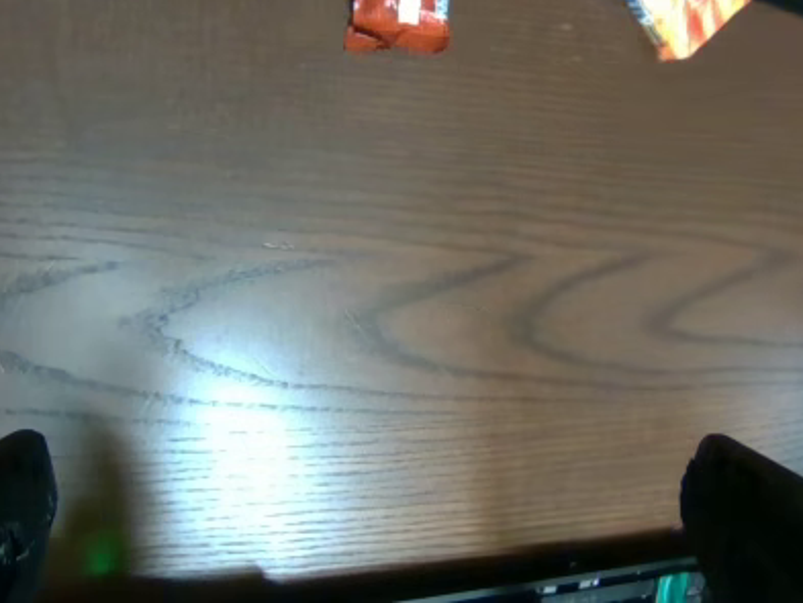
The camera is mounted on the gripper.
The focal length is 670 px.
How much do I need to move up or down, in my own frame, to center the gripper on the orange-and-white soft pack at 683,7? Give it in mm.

28 mm up

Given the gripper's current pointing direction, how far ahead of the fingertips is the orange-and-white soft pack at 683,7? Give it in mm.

approx. 295 mm

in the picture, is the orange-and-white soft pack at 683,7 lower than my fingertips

no

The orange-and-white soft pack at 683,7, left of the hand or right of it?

right

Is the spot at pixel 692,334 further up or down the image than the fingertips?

up

